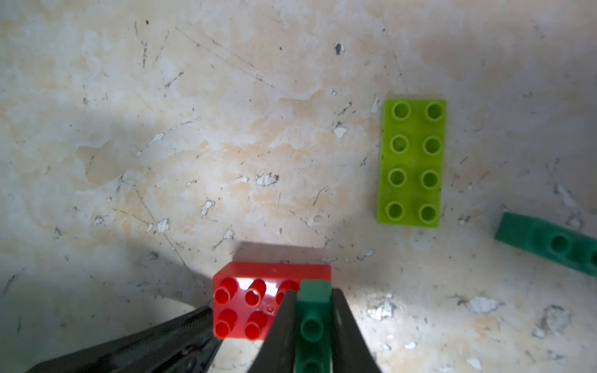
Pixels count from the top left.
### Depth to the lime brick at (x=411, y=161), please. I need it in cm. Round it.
About 11 centimetres from the camera.

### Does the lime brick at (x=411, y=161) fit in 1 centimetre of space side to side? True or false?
False.

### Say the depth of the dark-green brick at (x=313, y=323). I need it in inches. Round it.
3 inches.

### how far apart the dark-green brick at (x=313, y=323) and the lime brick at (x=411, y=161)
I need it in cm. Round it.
The distance is about 8 centimetres.

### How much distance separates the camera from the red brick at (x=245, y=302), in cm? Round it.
Maybe 11 centimetres.

